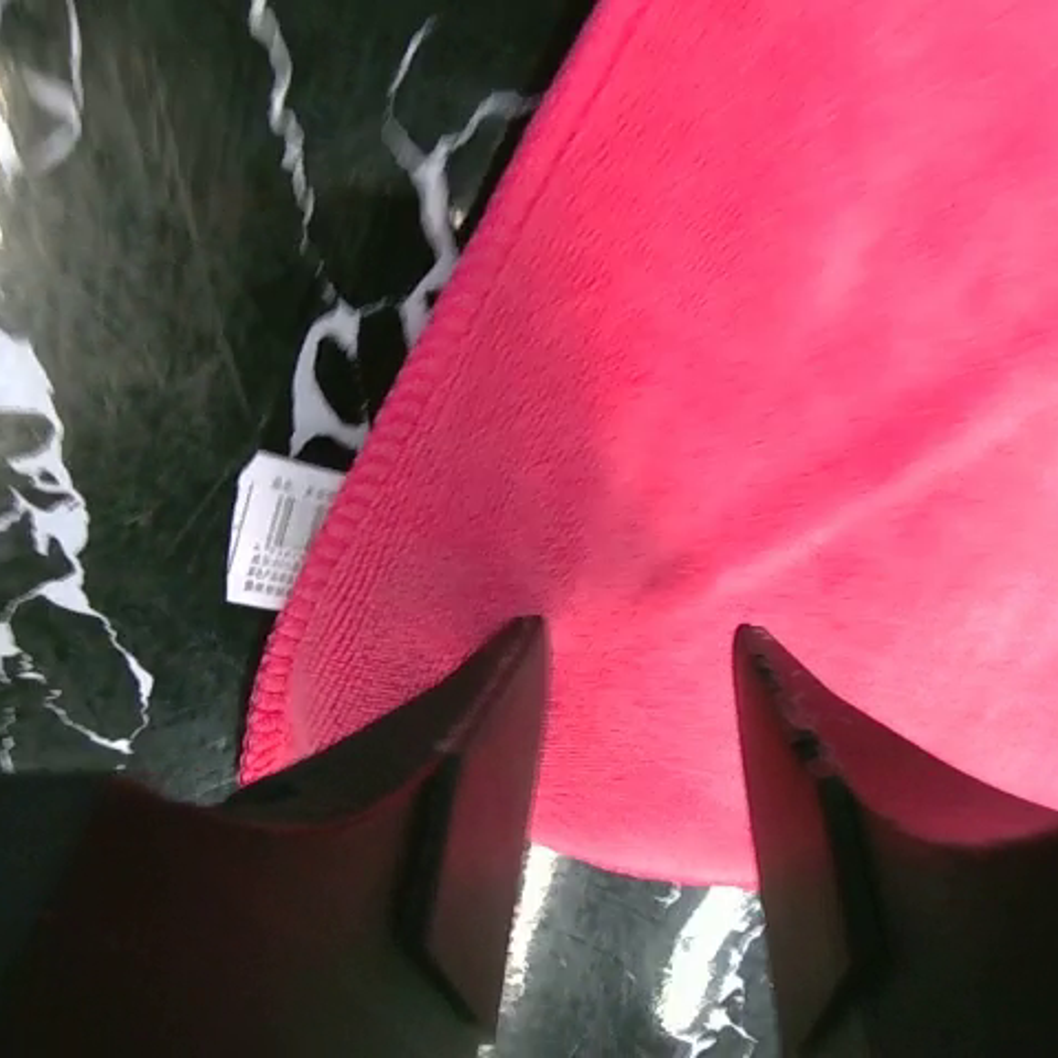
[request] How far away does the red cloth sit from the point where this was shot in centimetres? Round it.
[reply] 17 centimetres.
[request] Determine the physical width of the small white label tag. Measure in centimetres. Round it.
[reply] 1 centimetre.
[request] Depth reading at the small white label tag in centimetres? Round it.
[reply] 13 centimetres.
